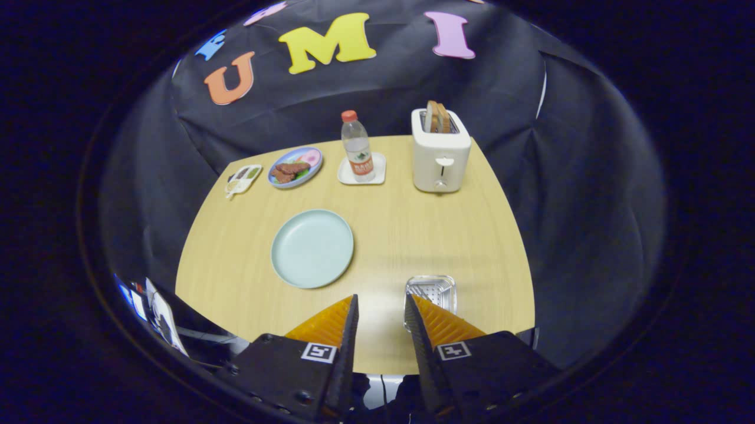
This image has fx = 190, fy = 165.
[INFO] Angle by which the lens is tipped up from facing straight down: 35°
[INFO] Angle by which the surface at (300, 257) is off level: 2°
